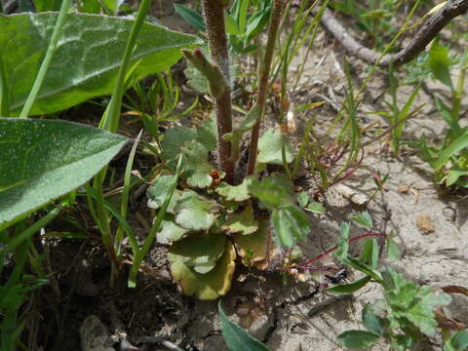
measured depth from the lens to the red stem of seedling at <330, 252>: 20.3 cm
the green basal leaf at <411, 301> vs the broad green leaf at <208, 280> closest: the green basal leaf
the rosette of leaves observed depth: 20.5 cm
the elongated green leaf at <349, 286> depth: 18.6 cm
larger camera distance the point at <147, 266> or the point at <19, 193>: the point at <147, 266>
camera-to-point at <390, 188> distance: 23.4 cm
